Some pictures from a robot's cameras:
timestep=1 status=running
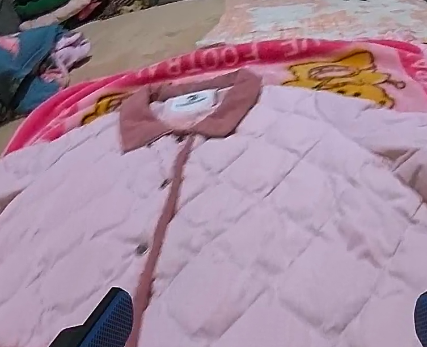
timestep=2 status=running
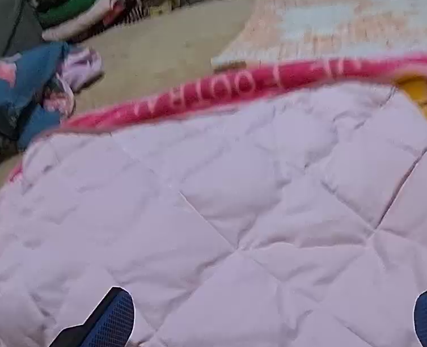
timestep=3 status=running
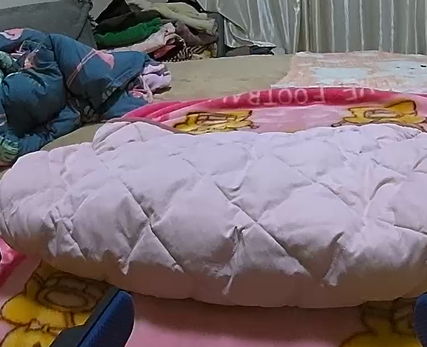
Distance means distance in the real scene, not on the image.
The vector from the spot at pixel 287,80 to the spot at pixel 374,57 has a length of 25.3 inches.
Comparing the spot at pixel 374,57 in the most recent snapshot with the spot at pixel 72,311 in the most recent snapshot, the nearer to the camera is the spot at pixel 72,311 in the most recent snapshot.
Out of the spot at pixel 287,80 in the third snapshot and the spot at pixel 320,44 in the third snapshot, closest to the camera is the spot at pixel 287,80 in the third snapshot.
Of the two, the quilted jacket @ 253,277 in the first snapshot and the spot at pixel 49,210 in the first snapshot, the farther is the spot at pixel 49,210 in the first snapshot.
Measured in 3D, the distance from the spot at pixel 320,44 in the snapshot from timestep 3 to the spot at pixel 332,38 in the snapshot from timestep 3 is 5.0 inches.
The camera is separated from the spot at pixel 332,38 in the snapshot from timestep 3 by 103.2 inches.
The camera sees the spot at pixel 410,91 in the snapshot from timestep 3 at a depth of 35.2 inches.
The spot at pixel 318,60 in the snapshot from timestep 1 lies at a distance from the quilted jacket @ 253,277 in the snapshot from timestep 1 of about 20.0 inches.
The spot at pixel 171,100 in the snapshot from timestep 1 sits 23.4 inches from the camera.
